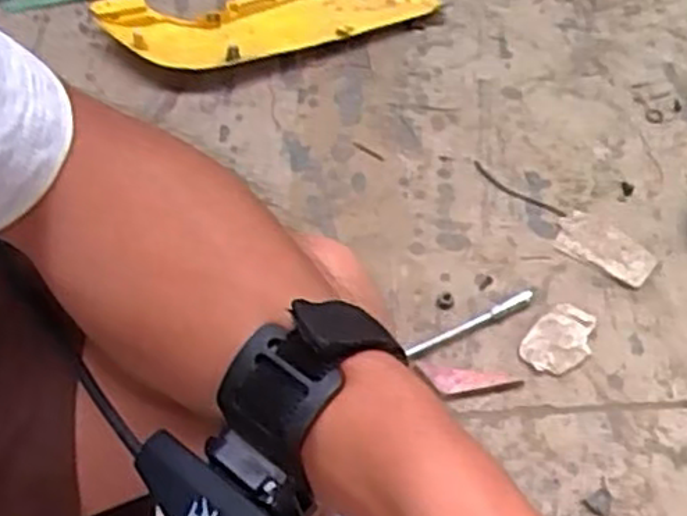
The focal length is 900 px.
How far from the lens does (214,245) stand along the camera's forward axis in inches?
12.44

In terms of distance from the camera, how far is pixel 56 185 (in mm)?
338

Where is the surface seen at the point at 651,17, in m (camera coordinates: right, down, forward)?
(0.362, -0.283, 1.062)

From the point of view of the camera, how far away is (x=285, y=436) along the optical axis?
289 millimetres

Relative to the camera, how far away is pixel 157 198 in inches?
12.76

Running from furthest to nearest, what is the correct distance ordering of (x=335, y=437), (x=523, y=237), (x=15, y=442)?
(x=523, y=237) → (x=15, y=442) → (x=335, y=437)

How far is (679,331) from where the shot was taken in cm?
87.9

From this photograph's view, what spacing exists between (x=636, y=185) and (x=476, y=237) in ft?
0.608

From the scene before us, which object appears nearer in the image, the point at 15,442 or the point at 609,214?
the point at 15,442

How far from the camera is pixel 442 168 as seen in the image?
959 millimetres

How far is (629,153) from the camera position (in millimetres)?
973

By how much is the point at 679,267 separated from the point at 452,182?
0.247 meters

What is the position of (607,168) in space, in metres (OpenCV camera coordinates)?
(0.282, -0.095, 0.961)

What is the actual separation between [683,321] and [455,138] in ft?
0.996

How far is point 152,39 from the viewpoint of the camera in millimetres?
1002

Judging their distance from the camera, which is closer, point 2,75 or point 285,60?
point 2,75

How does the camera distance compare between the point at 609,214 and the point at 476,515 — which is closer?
the point at 476,515

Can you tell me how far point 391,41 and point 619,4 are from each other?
0.926ft

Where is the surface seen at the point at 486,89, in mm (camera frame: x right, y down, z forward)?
(158, -187, 1004)

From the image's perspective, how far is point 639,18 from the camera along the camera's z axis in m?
1.061

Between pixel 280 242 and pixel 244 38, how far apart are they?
2.418ft

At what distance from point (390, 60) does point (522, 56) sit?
0.153 metres

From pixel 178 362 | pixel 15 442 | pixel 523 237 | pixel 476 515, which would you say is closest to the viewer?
pixel 476 515
